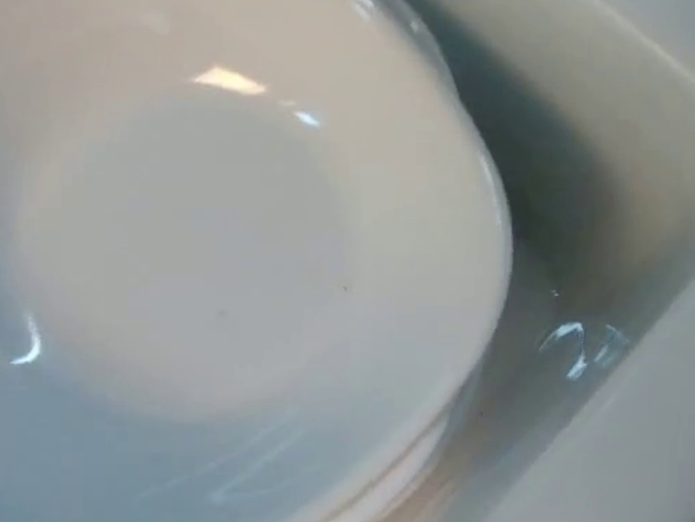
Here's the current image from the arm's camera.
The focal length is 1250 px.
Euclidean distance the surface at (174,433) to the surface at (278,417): 2.1 centimetres.
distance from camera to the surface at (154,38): 26.7 centimetres.
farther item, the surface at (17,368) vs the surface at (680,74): The surface at (17,368).
